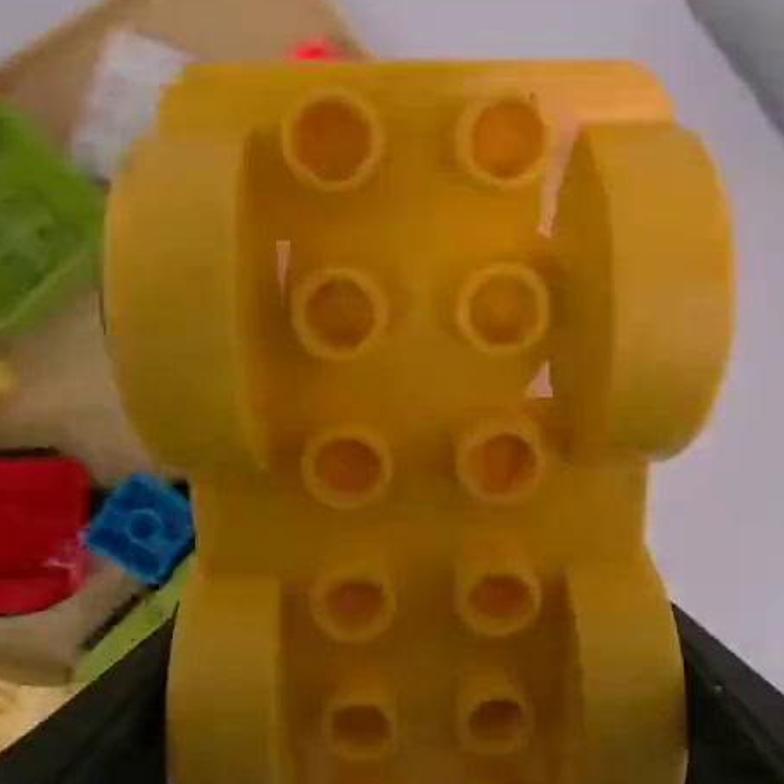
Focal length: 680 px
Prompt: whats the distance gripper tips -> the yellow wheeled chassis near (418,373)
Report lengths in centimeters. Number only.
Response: 4.3

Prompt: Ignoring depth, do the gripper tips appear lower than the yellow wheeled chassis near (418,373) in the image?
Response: yes

